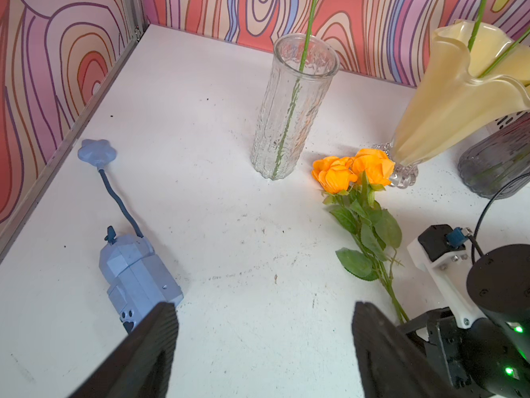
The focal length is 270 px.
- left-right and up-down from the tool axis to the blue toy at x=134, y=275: 0.132 meters to the left; 0.131 meters down
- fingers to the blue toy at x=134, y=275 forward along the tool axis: 0.137 meters
